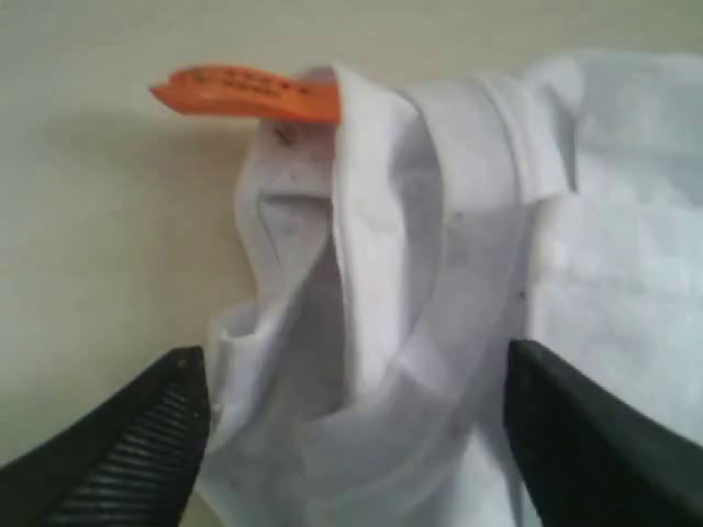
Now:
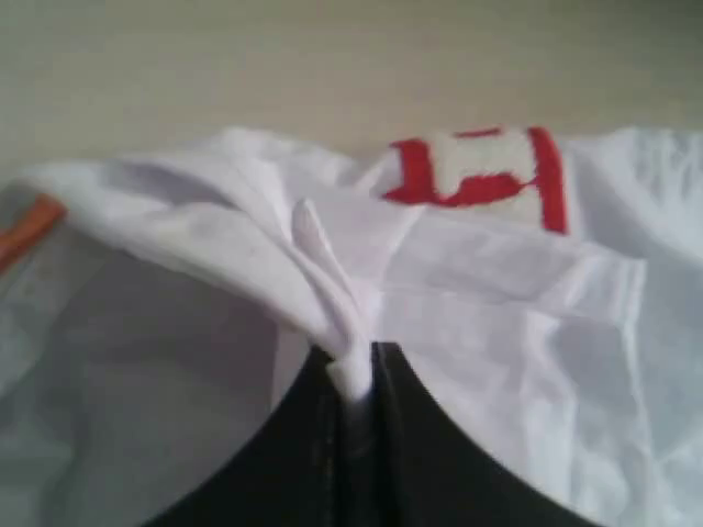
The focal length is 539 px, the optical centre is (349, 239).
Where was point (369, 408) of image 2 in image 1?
on the gripper
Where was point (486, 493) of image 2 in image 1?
on the gripper
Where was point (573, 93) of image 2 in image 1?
out of view
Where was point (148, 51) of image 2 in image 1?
[137, 44]
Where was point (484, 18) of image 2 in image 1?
out of view
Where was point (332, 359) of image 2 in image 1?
on the gripper
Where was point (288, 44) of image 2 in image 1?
out of view
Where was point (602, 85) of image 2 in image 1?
out of view
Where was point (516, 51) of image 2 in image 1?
out of view
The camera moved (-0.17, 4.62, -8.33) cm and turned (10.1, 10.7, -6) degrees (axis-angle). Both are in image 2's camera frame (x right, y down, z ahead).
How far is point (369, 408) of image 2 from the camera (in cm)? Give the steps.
In image 1: it moves with the camera, so can't triangulate
Estimated depth ≈ 9.9 cm
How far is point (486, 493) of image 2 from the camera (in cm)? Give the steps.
In image 1: it moves with the camera, so can't triangulate
Estimated depth ≈ 6.4 cm
